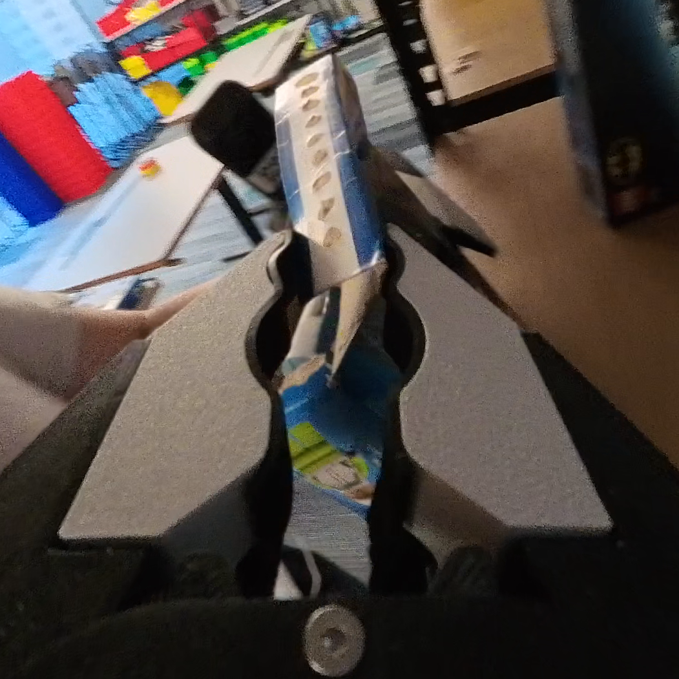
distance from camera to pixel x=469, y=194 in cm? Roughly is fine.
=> approx. 45 cm
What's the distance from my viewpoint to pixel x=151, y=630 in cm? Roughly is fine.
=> approx. 5 cm
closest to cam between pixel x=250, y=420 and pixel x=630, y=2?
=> pixel x=250, y=420
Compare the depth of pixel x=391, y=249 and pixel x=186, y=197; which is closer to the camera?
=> pixel x=391, y=249
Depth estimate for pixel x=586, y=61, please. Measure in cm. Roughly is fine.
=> approx. 27 cm
